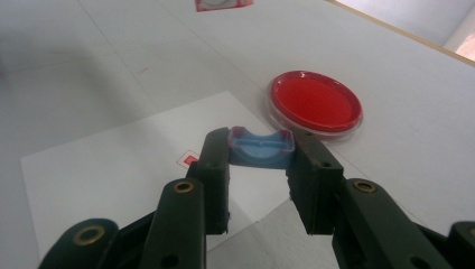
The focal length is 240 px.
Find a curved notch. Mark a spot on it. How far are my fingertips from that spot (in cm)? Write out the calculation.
Where the fingertips would meet: pixel (256, 148), depth ≈ 11.2 cm
Curved notch: pixel (261, 148), depth ≈ 8.2 cm
Ahead = object depth - fingertip depth = 8.2 - 11.2 = -3.0 cm
Right of the fingertips ≈ -0.1 cm
Down from the fingertips ≈ -0.2 cm
Total distance = √(ahead² + right² + down²) = √((-3.0)² + (-0.1)² + (-0.2)²) = 3.0 cm
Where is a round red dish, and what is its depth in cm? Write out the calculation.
Location: (313, 103)
Edges: (269, 88), (361, 119)
Size in pixels = √((361 - 269)² + (119 - 88)²) = 97 px
Real size ≈ 7.4 cm
Distance = focal length · real size / size in pixels = 240 · 7.4 / 97 = 18.3 cm
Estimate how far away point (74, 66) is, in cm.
21.0
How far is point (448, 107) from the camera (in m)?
0.24
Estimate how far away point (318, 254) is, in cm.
12.6
